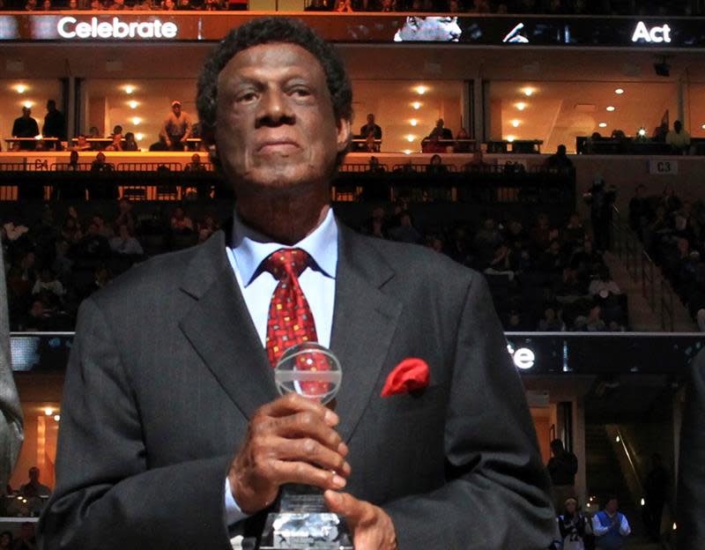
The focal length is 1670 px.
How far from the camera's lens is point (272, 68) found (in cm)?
381

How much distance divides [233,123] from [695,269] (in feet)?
75.6

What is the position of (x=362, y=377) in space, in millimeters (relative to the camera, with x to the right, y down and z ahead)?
(21, 215, 3498)

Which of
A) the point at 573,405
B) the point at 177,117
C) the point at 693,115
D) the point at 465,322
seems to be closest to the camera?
the point at 465,322

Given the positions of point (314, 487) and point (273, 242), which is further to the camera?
point (273, 242)

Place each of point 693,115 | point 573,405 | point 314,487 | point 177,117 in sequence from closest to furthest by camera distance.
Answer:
point 314,487
point 573,405
point 177,117
point 693,115

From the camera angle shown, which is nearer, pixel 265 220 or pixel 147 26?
pixel 265 220

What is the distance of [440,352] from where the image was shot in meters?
3.63

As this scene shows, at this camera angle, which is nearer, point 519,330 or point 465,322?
point 465,322

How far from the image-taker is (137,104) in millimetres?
38688

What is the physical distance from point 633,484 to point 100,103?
16.9 m

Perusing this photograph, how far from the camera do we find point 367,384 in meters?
3.49

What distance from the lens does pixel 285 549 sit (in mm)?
2896

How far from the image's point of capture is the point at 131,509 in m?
3.34

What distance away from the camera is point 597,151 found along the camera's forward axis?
35.0 m

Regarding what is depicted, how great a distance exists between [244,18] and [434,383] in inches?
1233

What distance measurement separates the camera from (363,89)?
124 feet

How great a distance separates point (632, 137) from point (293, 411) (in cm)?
3538

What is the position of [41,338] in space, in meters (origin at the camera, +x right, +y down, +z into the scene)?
(-4.15, 0.85, 22.28)

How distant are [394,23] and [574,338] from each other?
46.3 feet

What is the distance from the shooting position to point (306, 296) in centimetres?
372

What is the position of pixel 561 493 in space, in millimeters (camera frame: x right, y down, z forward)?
(2485, 2590, 19812)

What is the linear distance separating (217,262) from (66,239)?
23.2 meters
